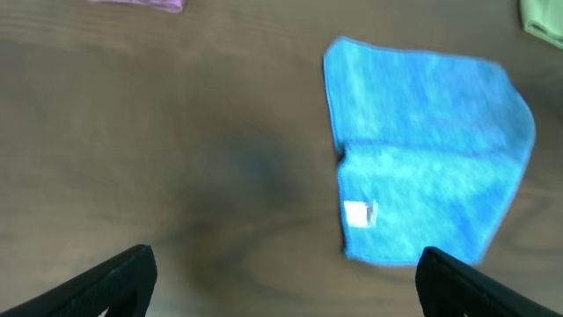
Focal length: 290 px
axial distance tip to the cloth at (433, 120):
10.5 inches.
the cloth at (433, 120) side relative to gripper (left/right):
Right.
